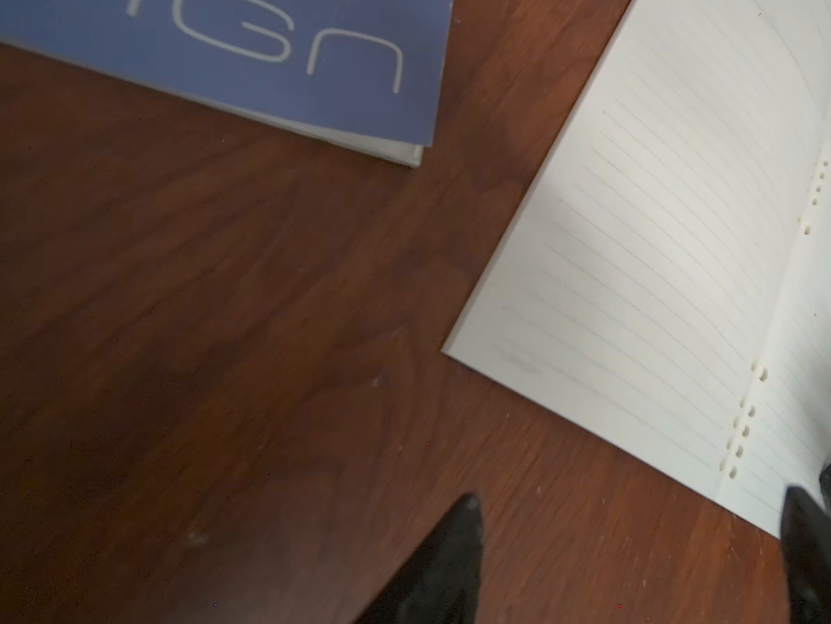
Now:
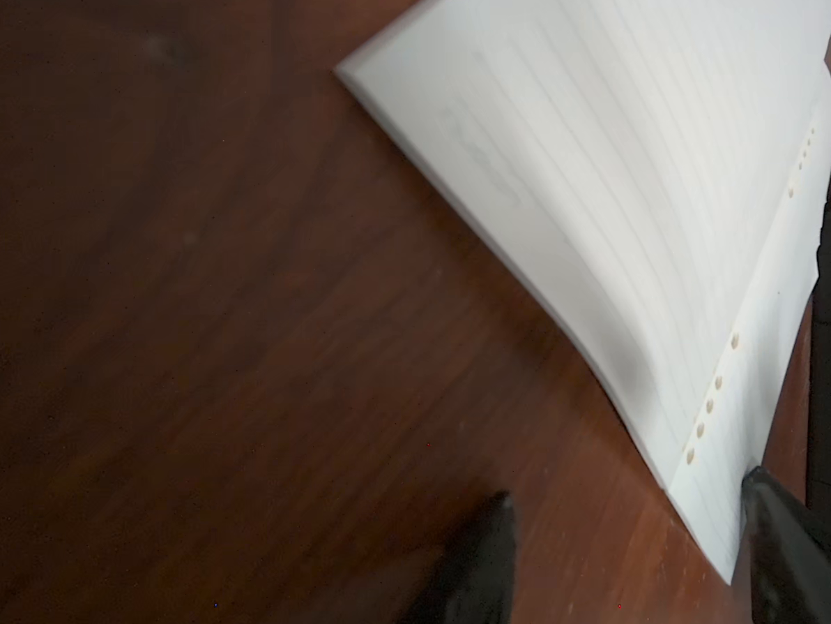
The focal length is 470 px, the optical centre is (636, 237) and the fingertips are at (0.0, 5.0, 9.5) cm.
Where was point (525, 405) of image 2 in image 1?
[578, 467]
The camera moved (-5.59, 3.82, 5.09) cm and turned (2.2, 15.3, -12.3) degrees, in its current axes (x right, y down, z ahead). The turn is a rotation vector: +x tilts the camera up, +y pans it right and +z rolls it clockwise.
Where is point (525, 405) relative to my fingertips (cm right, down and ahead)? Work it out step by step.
Match in image 1: (578, 467)
Lens distortion: small
With the camera's turn undone = (578, 467) rotated by (-2.2, -15.3, 12.3) degrees = (384, 478)
Shift in x = 384 - 525 = -141 px
Pixels from centre = 384 - 636 = -252 px
Depth = (focal length * move right - pixels from centre * move ahead) / shift = (470 * (-5.59) - (-252) * 5.09) / (-141) = (-2627.3 - (-1282.68)) / (-141) = -1344.62 / (-141) = 9.5 cm
Right of the camera ~ -2.2 cm
Down from the camera ~ 3.2 cm
Offset = (right, down, depth) - fingertips = (-2.2, 3.2, 9.5) - (0.0, 5.0, 9.5) = (-2.2, -1.8, 0.0) cm
Is that point where the fingertips would close? maybe
